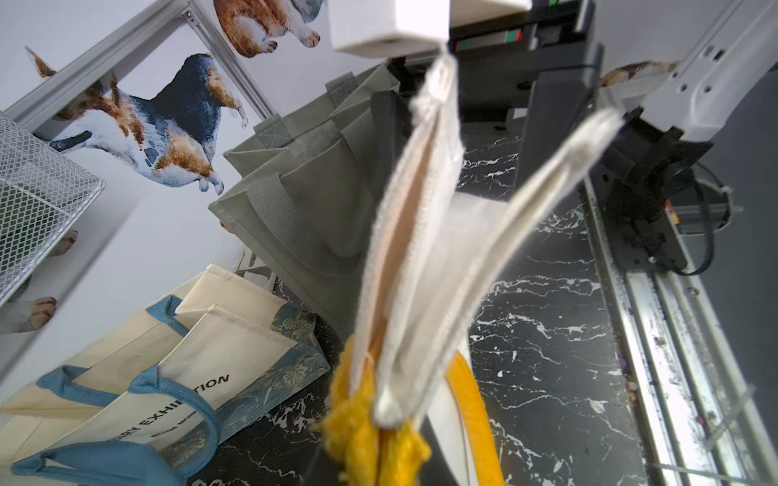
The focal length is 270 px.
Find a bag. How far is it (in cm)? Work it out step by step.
Pixel: (217, 353)
Opposite edges: (116, 327), (206, 463)
Span in the image = √((206 − 116)² + (463 − 327)²) = 163 px
True span ≈ 19.2 cm
Distance from the camera = focal length × true span / span in the image = 270 × 19.2 / 163 = 31.8 cm
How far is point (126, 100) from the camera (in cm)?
49.8
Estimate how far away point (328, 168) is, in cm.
28.1
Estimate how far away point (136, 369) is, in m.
0.374
